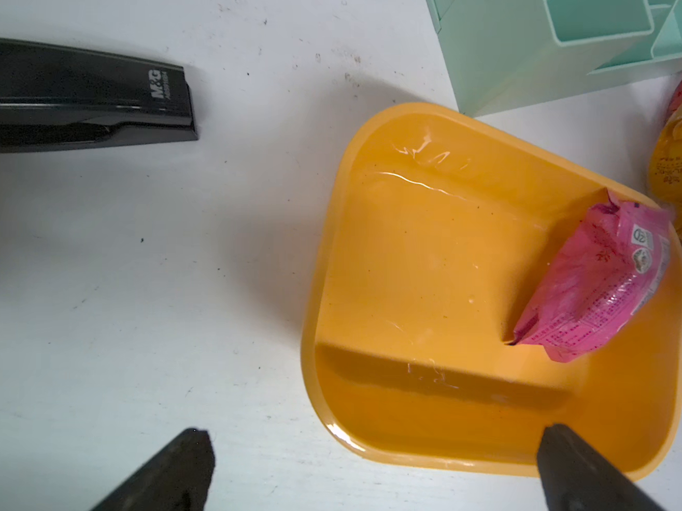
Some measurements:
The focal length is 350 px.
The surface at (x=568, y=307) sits 21.0 cm from the camera.
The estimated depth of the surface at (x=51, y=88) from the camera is 16.0 cm.
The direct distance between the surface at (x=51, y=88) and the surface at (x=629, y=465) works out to 36.1 cm.
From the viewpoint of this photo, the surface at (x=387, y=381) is 22.2 cm away.
